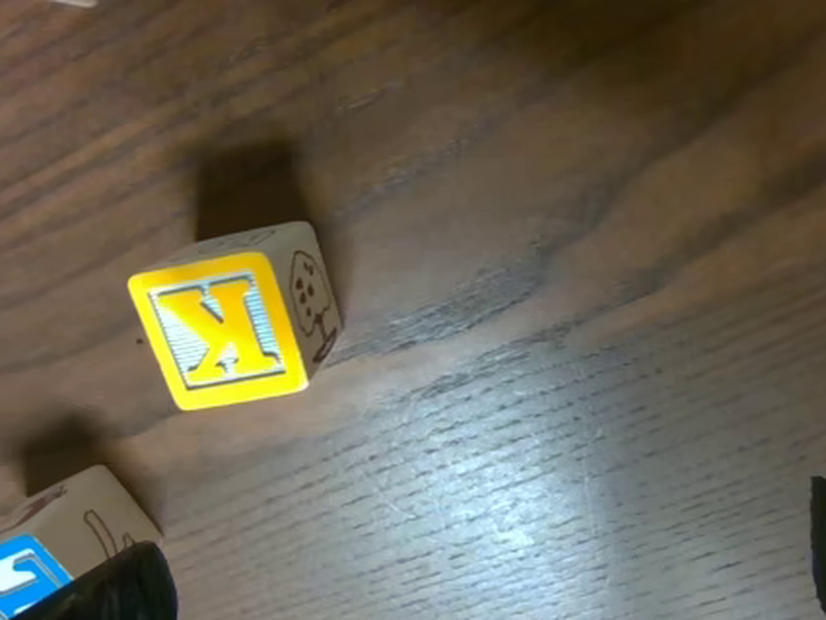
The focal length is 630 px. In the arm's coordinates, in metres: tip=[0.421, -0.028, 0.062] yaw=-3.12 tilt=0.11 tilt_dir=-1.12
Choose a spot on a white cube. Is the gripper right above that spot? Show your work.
White cube: pixel (78, 523)
Going straight down, the gripper lands at: (486, 394)
Gap right in the image ≈ -0.104 m
Gap up in the image ≈ -0.032 m
Image right, in the arm's axes = (cos(yaw), sin(yaw)) = (cos(-3.12), sin(-3.12)) = (-1.000, -0.022)
Image up, in the arm's axes = (-sin(yaw), cos(yaw)) = (0.022, -1.000)
Move = gap right * image right + gap up * image up = -0.104 * (-1.000, -0.022) + (-0.032) * (0.022, -1.000) = (0.103, 0.034) m
Target = tip + move = (0.421, -0.028) + (0.103, 0.034) = (0.524, 0.006) m
Length of the move = sqrt(0.103^2 + 0.034^2) = 0.108 m
Lined up (within 0.02 m)? 0.108 >= 0.02, so no
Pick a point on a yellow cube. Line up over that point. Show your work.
Yellow cube: pixel (234, 300)
Going straight down, the gripper lands at: (486, 394)
Gap right in the image ≈ -0.049 m
Gap up in the image ≈ 0.032 m
Image right, in the arm's axes = (cos(yaw), sin(yaw)) = (cos(-3.12), sin(-3.12)) = (-1.000, -0.022)
Image up, in the arm's axes = (-sin(yaw), cos(yaw)) = (0.022, -1.000)
Move = gap right * image right + gap up * image up = -0.049 * (-1.000, -0.022) + 0.032 * (0.022, -1.000) = (0.050, -0.031) m
Target = tip + move = (0.421, -0.028) + (0.050, -0.031) = (0.471, -0.059) m
Length of the move = sqrt(0.050^2 + (-0.031)^2) = 0.059 m
Lined up already (within 0.02 m)? 0.059 >= 0.02, so no
